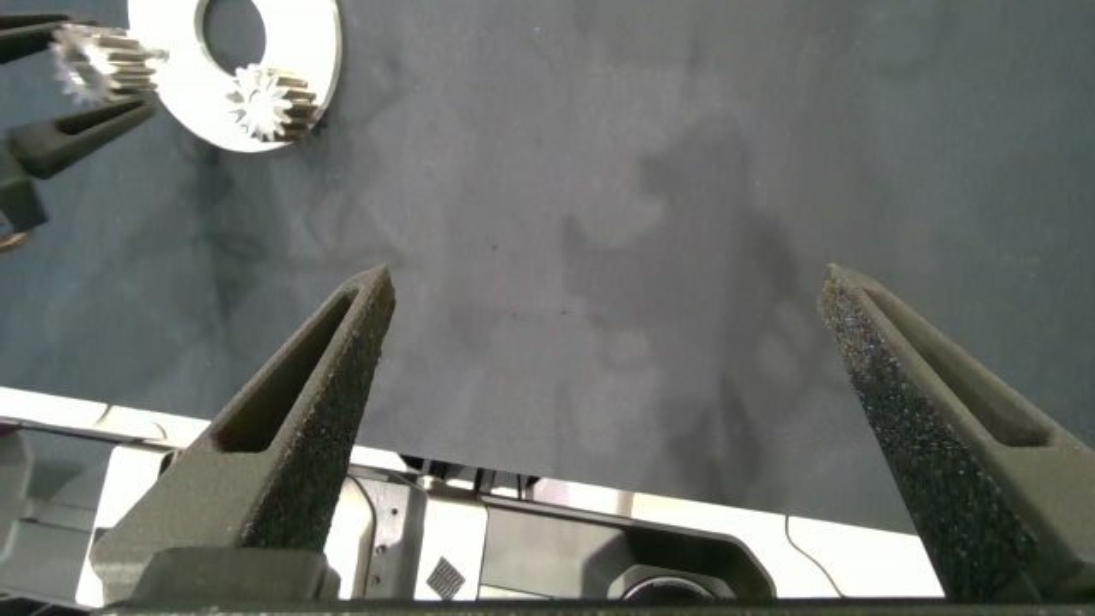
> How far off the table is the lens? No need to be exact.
roughly 0.32 m
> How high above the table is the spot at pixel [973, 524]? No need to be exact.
roughly 0.25 m
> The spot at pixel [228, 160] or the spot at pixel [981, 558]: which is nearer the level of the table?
the spot at pixel [228, 160]
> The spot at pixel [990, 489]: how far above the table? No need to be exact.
roughly 0.25 m
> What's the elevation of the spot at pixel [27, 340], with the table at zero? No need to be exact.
roughly 0.00 m
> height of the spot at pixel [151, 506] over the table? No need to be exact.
roughly 0.28 m
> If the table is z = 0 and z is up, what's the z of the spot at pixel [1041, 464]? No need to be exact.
roughly 0.25 m
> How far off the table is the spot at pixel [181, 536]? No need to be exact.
roughly 0.28 m
